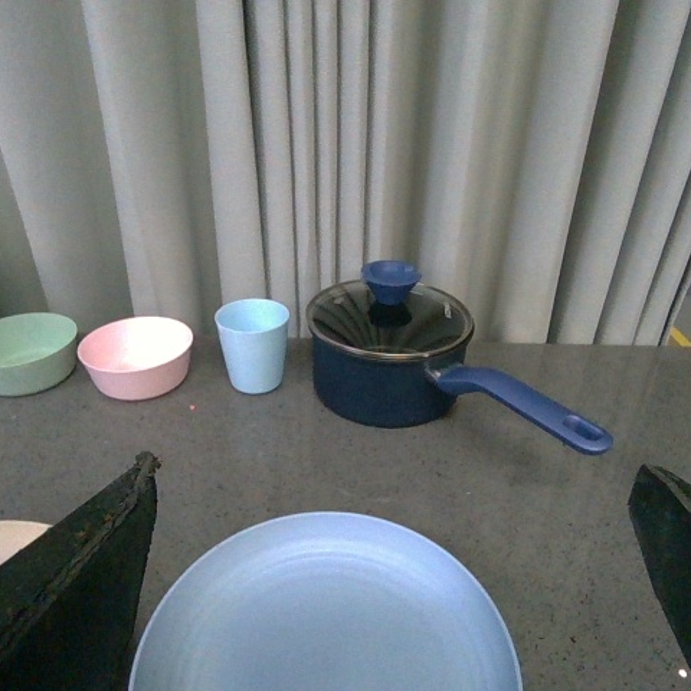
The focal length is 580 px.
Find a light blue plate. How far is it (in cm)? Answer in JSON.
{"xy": [326, 611], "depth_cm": 38.9}
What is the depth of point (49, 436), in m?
0.551
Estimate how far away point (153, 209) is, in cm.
63.5
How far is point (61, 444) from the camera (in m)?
0.542
